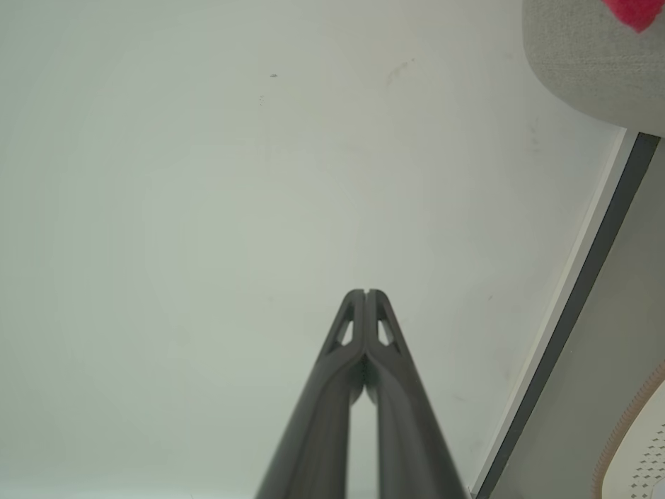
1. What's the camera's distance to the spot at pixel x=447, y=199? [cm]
approx. 54.9 cm
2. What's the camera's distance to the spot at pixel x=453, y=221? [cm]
approx. 56.3 cm
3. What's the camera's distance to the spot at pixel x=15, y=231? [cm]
approx. 60.2 cm
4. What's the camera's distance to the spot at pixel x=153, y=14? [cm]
approx. 47.6 cm
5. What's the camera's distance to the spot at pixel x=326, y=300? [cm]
approx. 63.6 cm
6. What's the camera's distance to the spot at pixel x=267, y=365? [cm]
approx. 70.7 cm
